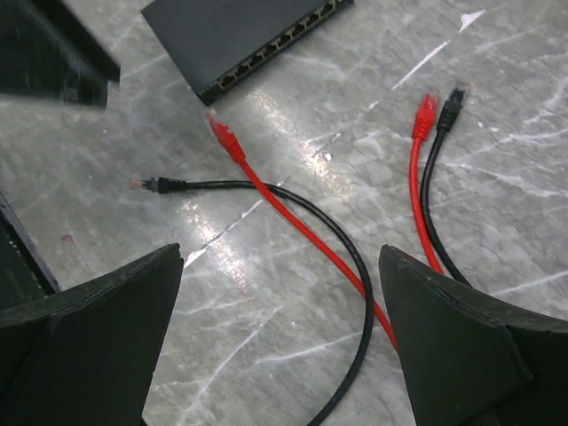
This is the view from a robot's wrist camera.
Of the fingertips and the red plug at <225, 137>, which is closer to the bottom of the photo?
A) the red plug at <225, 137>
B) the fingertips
B)
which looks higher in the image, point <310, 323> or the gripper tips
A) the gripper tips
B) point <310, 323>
A)
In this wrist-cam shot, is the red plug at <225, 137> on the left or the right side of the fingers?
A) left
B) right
A)
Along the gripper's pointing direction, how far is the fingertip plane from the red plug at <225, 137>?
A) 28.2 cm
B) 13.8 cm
B)
